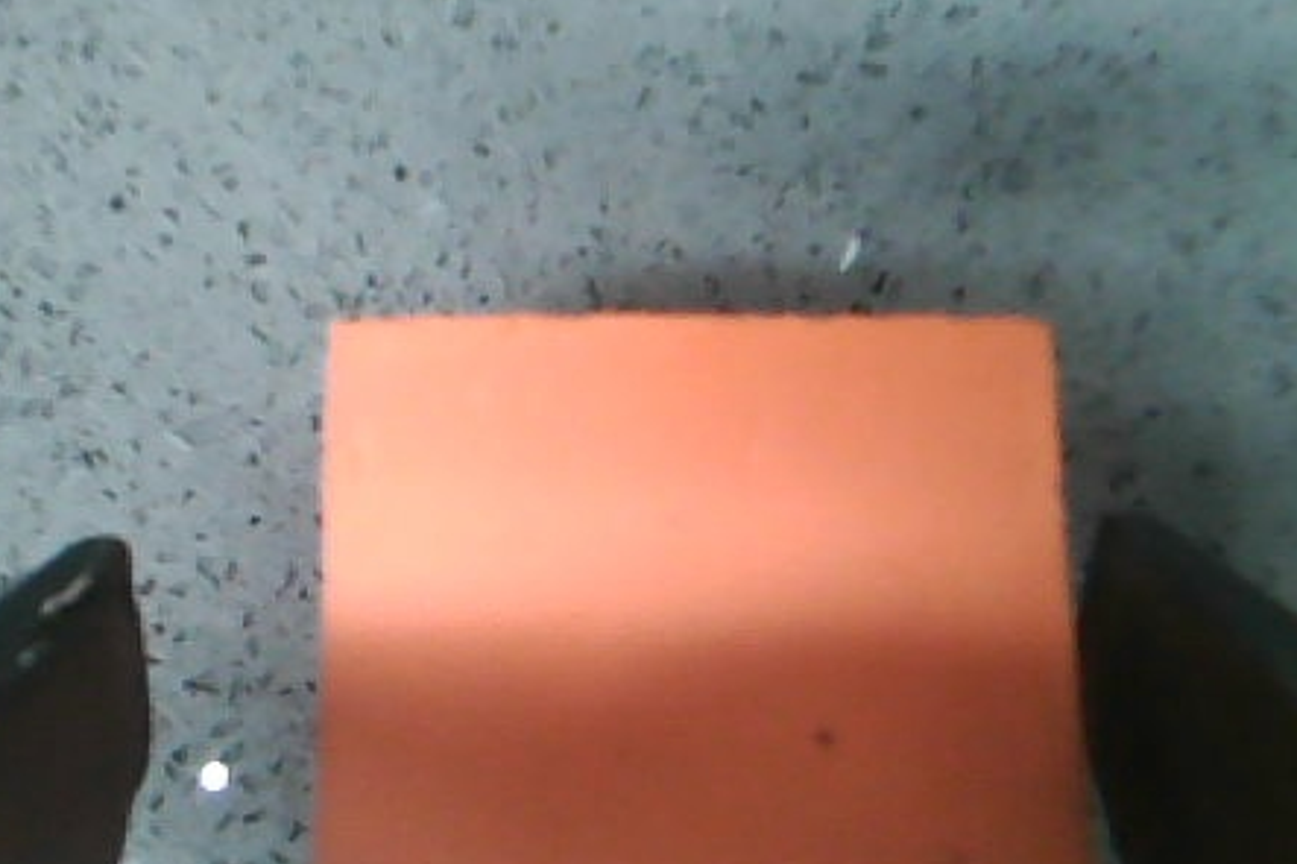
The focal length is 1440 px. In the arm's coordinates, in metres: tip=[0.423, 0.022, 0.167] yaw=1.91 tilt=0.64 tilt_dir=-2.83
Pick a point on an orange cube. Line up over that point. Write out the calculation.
Orange cube: pixel (692, 631)
Going straight down, the gripper lands at: (645, 637)
Error right in the image ≈ 0.003 m
Error up in the image ≈ 0.000 m
Image right, in the arm's axes = (cos(yaw), sin(yaw)) = (cos(1.91), sin(1.91)) = (-0.333, 0.943)
Image up, in the arm's axes = (-sin(yaw), cos(yaw)) = (-0.943, -0.333)
Move = error right · image right + error up · image up = 0.003 · (-0.333, 0.943) + 0.000 · (-0.943, -0.333) = (-0.001, 0.003) m
New position = tip + move = (0.423, 0.022) + (-0.001, 0.003) = (0.422, 0.025) m
Distance to move = √((-0.001)² + 0.003²) = 0.003 m
Lined up to begin with (within 0.02 m)? 0.003 < 0.02, so yes
